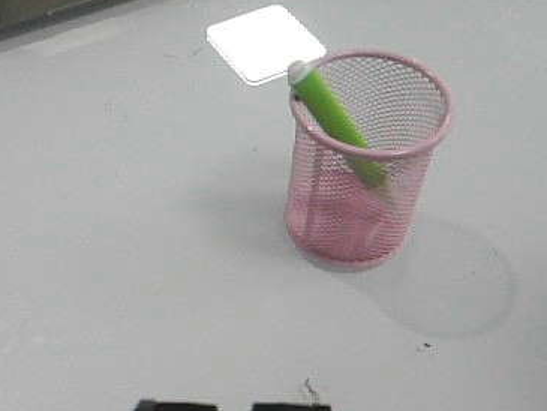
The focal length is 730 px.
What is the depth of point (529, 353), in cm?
42.5
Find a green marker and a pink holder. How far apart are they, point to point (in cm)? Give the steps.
Green marker: pixel (310, 86), depth ≈ 38.9 cm
Pink holder: pixel (346, 222), depth ≈ 42.5 cm
Offset in the image plane ≈ 7.3 cm
Depth offset = 42.5 − 38.9 = 3.6 cm
Distance = √(offset in the image plane² + depth offset²) = √(7.3² + 3.6²) = 8.1 cm
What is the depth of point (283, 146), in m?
0.521
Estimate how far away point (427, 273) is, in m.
0.457
